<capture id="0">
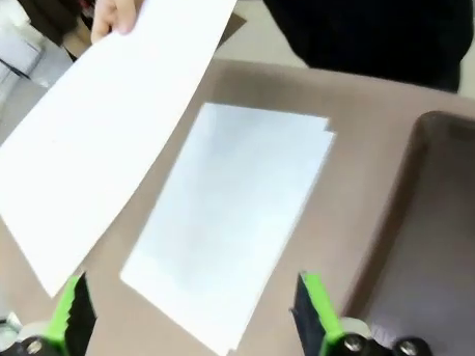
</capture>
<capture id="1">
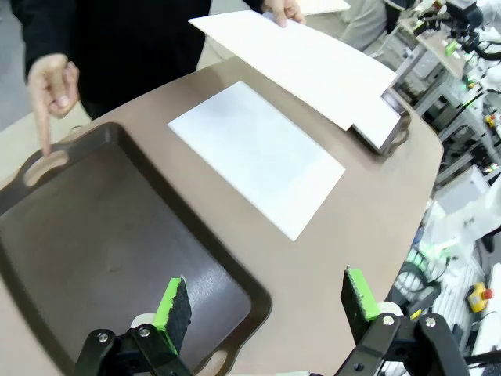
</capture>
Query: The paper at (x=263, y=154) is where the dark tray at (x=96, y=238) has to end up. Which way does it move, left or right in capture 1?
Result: Right.
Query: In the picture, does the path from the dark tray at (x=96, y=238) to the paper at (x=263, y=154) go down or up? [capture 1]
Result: Up.
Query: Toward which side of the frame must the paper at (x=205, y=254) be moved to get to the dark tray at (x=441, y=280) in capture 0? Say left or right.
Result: Right.
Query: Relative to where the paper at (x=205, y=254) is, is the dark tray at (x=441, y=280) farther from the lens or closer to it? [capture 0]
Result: Closer.
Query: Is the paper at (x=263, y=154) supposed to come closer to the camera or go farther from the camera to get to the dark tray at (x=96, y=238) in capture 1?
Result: Closer.
